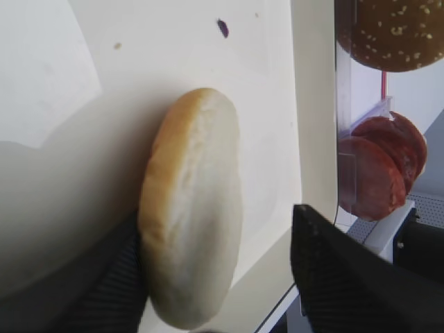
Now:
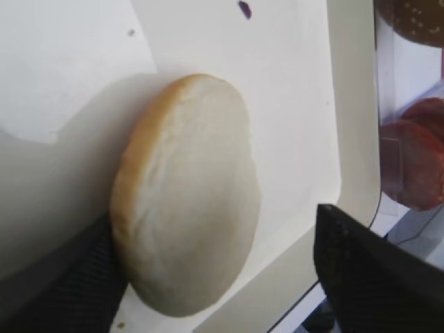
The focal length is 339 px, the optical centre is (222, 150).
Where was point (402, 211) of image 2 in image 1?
[352, 223]
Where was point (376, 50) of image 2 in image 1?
[336, 71]
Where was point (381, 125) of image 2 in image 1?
[338, 141]
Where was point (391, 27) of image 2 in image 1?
[349, 52]
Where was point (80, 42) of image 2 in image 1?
[66, 53]
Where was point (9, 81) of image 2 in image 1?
out of view
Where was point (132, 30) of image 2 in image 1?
[119, 44]
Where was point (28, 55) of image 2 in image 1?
[10, 64]
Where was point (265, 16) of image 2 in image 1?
[240, 35]
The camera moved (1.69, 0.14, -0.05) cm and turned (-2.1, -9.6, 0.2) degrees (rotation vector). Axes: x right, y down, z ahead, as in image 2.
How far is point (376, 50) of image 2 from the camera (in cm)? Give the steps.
Same point in image 1: (336, 71)
Lens distortion: small
Without the rotation = (336, 71) rotated by (2.1, 9.6, -0.2) degrees = (405, 51)
Parallax in x = 405 - 376 = 29 px
Pixels from centre = 405 - 222 = 183 px
Depth = (focal length · move right - pixels from centre · move ahead) / parallax = (339 · 1.69 - 183 · (-0.05)) / 29 = (572.91 - (-9.15)) / 29 = 582.06 / 29 = 20.1 cm
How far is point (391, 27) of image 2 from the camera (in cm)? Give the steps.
Same point in image 1: (349, 52)
Lens distortion: small
Without the rotation = (349, 52) rotated by (2.1, 9.6, -0.2) degrees = (420, 29)
Parallax in x = 420 - 391 = 29 px
Pixels from centre = 420 - 222 = 198 px
Depth = (focal length · move right - pixels from centre · move ahead) / parallax = (339 · 1.69 - 198 · (-0.05)) / 29 = (572.91 - (-9.9)) / 29 = 582.81 / 29 = 20.1 cm
